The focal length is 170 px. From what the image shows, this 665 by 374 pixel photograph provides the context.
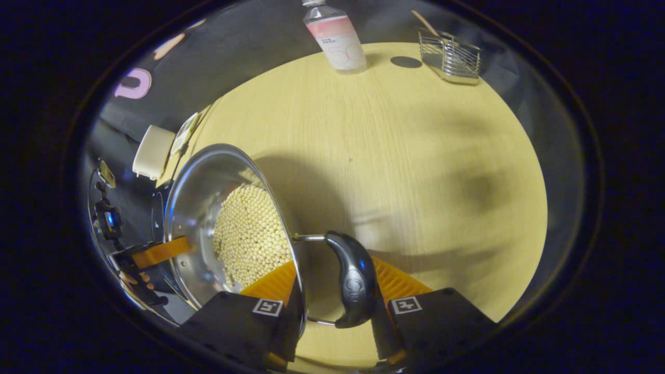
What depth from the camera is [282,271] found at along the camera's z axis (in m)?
0.108

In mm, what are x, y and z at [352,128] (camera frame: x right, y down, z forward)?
(23, -85, 186)

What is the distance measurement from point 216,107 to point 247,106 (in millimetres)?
194

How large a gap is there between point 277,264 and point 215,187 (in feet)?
0.501

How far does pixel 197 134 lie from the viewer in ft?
1.150

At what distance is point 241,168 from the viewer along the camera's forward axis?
0.174 m

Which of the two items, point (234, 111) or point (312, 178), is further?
point (234, 111)

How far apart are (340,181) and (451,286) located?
0.587 ft

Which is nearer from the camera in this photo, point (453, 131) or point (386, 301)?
point (386, 301)

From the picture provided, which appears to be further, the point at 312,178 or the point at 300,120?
the point at 300,120

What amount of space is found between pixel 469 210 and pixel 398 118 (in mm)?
141

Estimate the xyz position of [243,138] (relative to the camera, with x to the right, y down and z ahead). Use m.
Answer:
(-0.158, -0.104, 0.252)

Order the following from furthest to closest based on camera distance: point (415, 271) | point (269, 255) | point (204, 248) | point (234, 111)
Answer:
point (234, 111) > point (204, 248) > point (269, 255) > point (415, 271)

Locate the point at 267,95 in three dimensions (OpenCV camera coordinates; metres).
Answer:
(-0.133, -0.219, 0.268)

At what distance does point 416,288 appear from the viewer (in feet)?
0.251

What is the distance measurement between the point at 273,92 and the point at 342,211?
0.297 m

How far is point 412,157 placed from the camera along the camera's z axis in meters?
0.157

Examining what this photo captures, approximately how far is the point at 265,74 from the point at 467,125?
0.462 metres

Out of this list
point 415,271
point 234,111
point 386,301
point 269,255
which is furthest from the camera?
point 234,111

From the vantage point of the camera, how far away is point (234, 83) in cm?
33.4

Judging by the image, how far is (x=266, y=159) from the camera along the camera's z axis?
218 millimetres

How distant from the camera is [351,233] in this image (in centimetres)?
15.9

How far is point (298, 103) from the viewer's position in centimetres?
22.9
